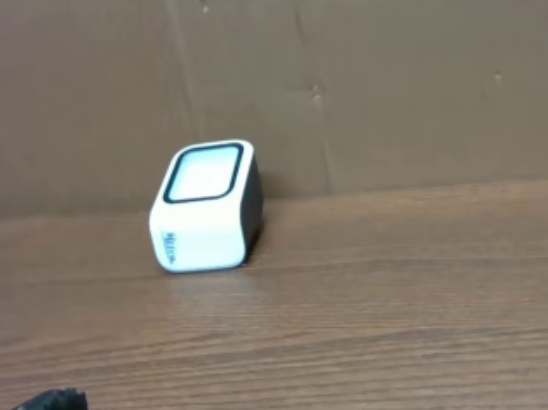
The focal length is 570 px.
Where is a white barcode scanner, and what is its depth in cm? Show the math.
Pixel: (206, 216)
Endpoints: (152, 211), (263, 201)
Span in the image = √((263 − 152)² + (211 − 201)²) = 111 px
True span ≈ 10.7 cm
Depth = focal length × true span / span in the image = 570 × 10.7 / 111 = 54.9 cm
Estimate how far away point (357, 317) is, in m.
0.429
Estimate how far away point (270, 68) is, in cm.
59.6
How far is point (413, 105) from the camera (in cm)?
58.4
